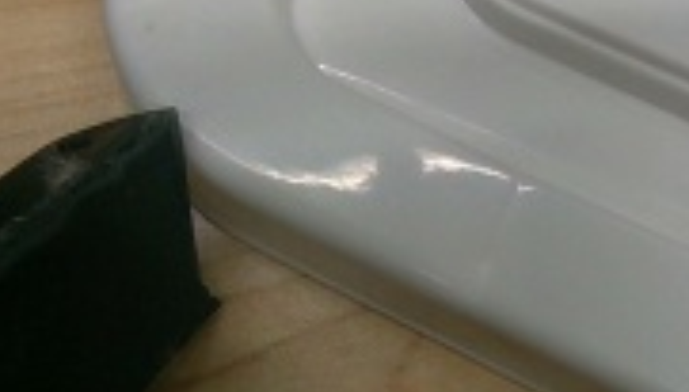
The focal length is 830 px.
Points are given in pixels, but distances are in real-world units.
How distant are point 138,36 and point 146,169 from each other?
32mm

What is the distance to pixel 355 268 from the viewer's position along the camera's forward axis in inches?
3.89

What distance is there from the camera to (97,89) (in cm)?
12.2

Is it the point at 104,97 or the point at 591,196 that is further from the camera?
the point at 104,97

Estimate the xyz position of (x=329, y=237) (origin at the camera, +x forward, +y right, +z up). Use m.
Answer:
(0.097, -0.001, -0.005)

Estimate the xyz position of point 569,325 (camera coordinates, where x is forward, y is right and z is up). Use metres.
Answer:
(0.089, 0.024, -0.014)

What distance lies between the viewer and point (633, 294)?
89 mm

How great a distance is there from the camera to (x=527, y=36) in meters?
0.11

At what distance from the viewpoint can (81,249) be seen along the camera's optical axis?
0.244 feet

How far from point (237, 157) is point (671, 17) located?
0.06m

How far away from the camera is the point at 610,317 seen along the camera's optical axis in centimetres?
8.8

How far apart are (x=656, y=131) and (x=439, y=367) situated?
40 mm

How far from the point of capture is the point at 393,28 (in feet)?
0.36

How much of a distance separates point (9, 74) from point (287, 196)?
1.97 inches

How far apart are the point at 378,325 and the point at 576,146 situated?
3.3cm

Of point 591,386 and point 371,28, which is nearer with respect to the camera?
point 591,386

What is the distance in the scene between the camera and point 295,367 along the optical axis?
105 mm

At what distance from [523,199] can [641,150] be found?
1.9 cm

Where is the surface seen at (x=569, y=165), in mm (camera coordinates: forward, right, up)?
(101, 28, 4)

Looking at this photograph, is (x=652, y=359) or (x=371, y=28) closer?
(x=652, y=359)

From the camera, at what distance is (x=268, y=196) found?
9.9 cm
